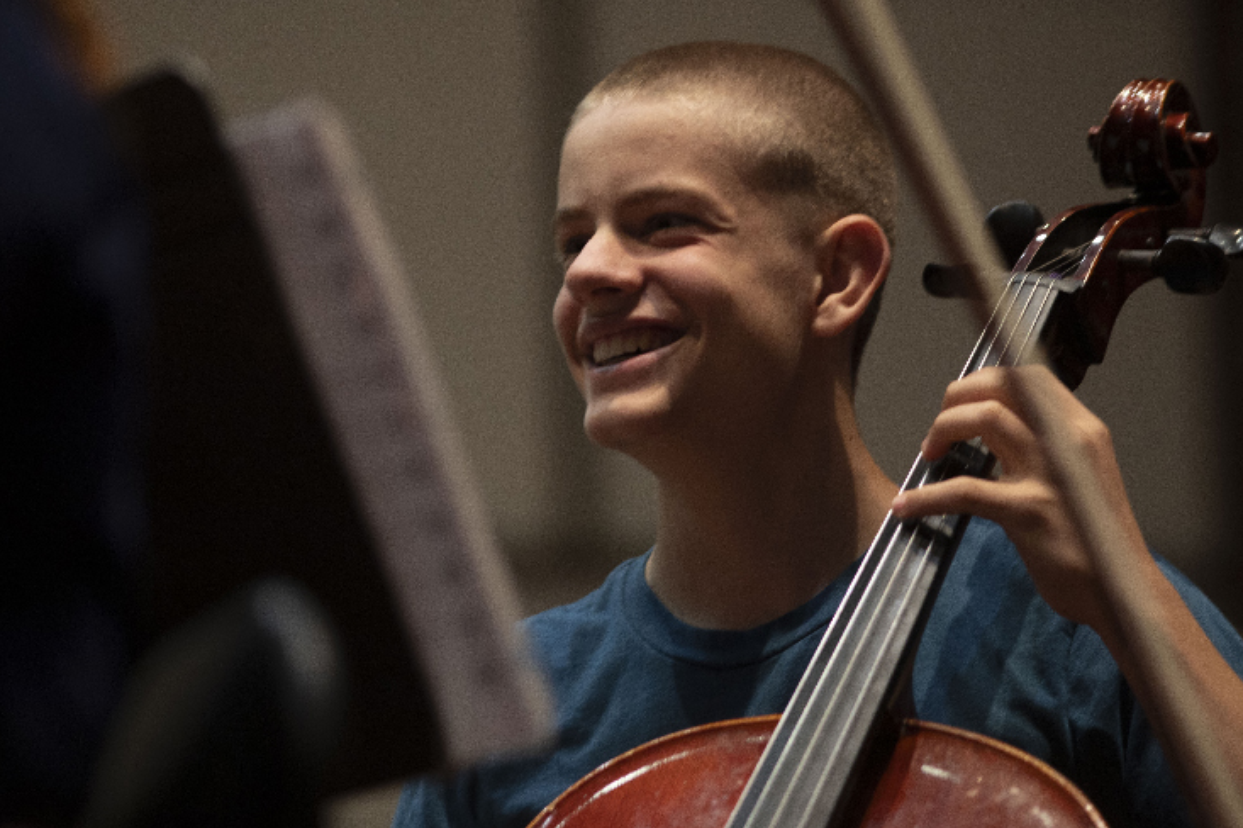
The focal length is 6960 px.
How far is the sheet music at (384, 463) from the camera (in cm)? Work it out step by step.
Edge pixels: (280, 107), (505, 755)
Physical size ≈ 28.1 cm
Size in pixels = sqrt((505 - 280)^2 + (755 - 107)^2) = 686 px
Depth = focal length * physical size / size in pixels = 6960 * 28.1 / 686 = 285.1 cm
